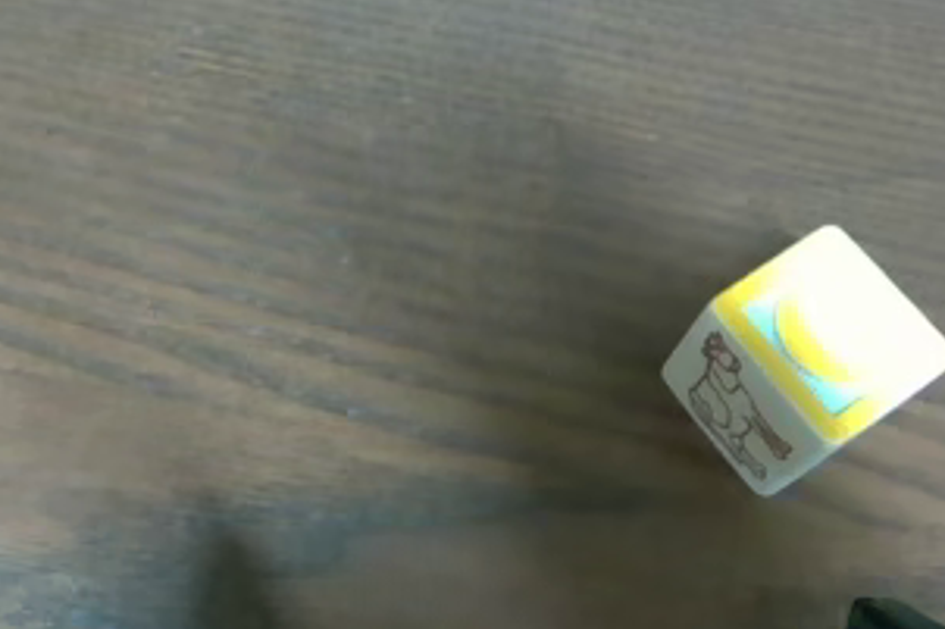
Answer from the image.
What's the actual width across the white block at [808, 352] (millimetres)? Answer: 40 millimetres
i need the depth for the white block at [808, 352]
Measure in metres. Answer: 0.163 metres
